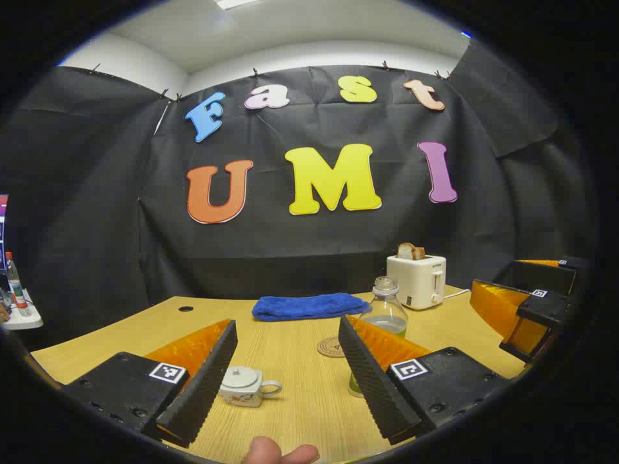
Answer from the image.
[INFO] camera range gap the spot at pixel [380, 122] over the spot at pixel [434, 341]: 44.9 centimetres.
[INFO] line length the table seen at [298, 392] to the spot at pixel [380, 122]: 101.4 centimetres.
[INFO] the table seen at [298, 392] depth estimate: 20.6 centimetres.
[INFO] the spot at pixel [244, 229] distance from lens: 71.7 centimetres.
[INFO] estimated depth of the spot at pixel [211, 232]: 72.1 centimetres.
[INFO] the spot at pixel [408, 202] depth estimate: 70.0 centimetres.
